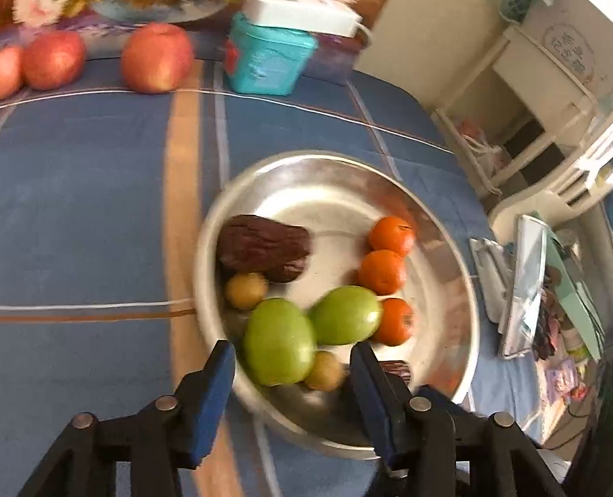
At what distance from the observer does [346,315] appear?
0.17 meters

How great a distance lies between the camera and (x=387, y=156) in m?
0.33

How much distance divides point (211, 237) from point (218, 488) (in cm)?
14.7

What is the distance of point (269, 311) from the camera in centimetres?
15.5

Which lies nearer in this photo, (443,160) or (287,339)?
(287,339)

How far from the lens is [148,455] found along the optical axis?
0.05m

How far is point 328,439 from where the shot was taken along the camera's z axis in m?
0.13

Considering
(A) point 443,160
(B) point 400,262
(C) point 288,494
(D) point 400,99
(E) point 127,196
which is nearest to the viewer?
(C) point 288,494

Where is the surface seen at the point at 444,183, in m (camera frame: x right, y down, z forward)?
(0.188, -0.090, 0.362)

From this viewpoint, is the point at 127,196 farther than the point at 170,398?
Yes

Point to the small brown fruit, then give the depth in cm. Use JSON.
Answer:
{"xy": [324, 371], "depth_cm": 15.8}

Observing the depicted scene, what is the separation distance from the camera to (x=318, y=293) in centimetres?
20.6

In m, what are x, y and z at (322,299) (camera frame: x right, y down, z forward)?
(0.010, 0.031, 0.178)

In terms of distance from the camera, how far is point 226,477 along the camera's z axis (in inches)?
4.90

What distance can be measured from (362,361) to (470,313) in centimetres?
17.3

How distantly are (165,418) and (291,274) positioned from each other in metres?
0.12

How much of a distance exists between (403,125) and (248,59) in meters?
0.25

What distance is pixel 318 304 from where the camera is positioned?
17.6 cm
